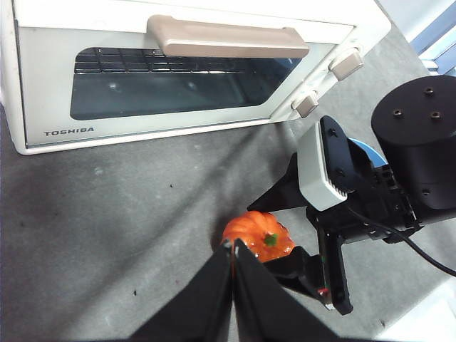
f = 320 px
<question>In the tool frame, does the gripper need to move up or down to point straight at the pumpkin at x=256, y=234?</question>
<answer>Move down.</answer>
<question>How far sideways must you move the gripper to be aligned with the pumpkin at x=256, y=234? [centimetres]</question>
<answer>For the pumpkin at x=256, y=234: 2.5cm right.</answer>
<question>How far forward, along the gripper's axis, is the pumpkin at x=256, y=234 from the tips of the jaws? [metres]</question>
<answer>Around 0.178m forward.</answer>
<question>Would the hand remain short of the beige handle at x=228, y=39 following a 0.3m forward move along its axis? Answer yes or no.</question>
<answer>no</answer>
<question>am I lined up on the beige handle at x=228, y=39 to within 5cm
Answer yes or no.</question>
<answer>no</answer>
